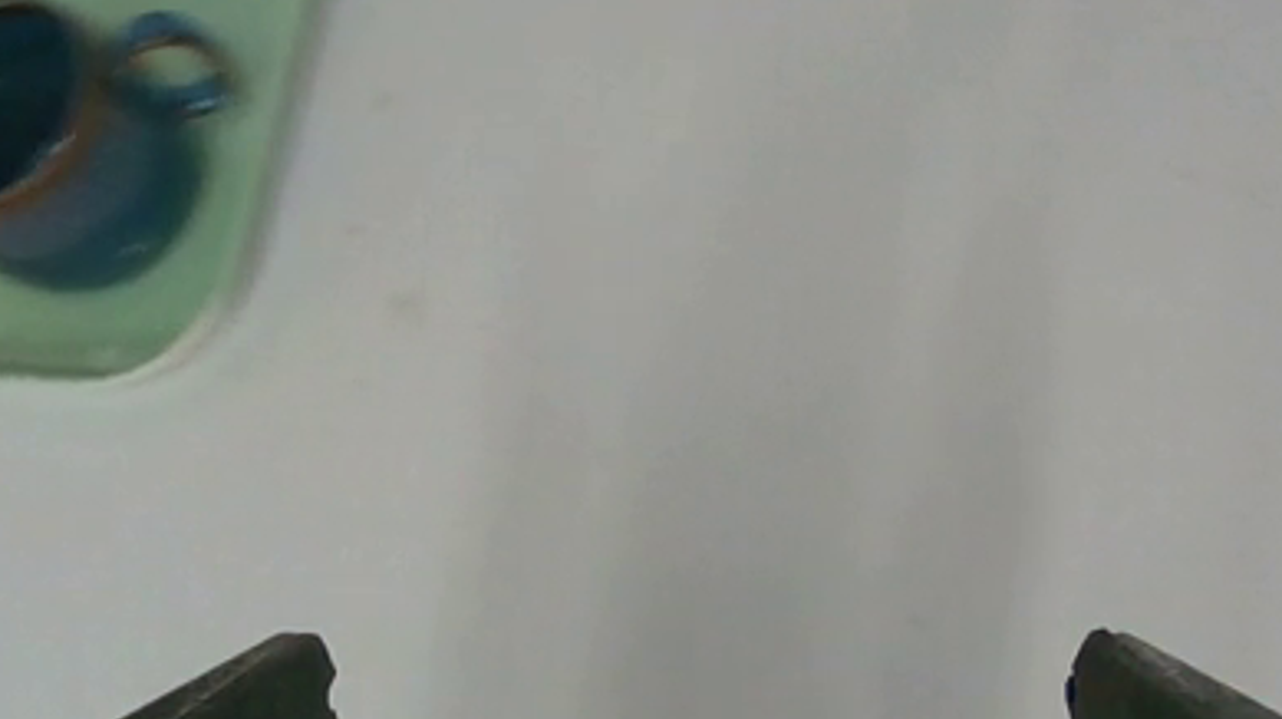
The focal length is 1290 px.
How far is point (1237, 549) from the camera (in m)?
0.336
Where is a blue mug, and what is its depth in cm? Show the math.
Pixel: (31, 123)
Endpoints: (39, 284), (68, 15)
Apparent span = sqrt((68 - 39)^2 + (284 - 15)^2) = 271 px
Real span ≈ 8.5 cm
Distance from the camera = focal length * real span / apparent span = 1290 * 8.5 / 271 = 40.5 cm
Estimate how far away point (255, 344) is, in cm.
42.2
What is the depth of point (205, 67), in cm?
43.0
